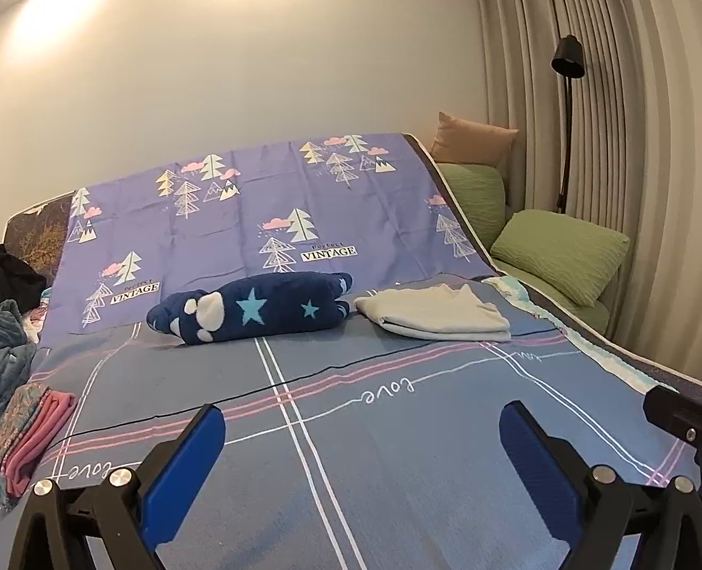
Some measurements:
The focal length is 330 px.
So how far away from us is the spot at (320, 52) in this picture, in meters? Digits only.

1.228

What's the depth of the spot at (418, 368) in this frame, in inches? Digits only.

16.0

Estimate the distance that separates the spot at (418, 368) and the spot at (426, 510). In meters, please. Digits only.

0.210

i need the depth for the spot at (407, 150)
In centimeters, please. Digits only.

133.8

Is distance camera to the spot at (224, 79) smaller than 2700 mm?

Yes.

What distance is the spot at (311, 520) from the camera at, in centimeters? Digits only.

21.0

